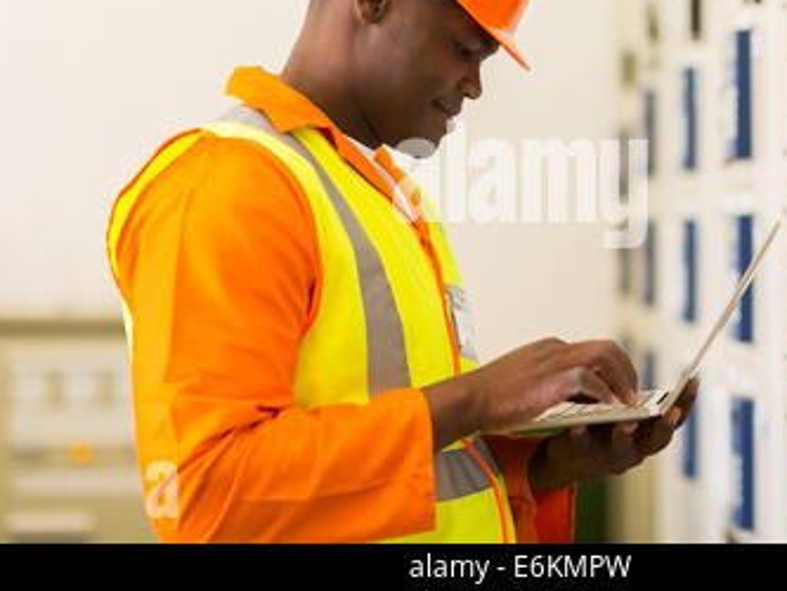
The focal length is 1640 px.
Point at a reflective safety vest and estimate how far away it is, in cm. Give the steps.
Pixel: (374, 310)
Edges: (242, 107), (511, 542)
Size in pixels = sqrt((511 - 242)^2 + (542 - 107)^2) = 511 px
Real size: about 59.2 cm
Distance = focal length * real size / size in pixels = 1640 * 59.2 / 511 = 190.0 cm
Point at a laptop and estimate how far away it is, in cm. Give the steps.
Pixel: (655, 395)
Edges: (511, 431), (781, 228)
Size in pixels = sqrt((781 - 511)^2 + (431 - 228)^2) = 338 px
Real size: about 41.4 cm
Distance = focal length * real size / size in pixels = 1640 * 41.4 / 338 = 200.9 cm
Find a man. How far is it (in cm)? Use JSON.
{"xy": [355, 263], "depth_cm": 186.0}
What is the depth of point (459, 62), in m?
1.977
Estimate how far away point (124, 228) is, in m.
1.827
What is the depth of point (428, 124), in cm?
200.3
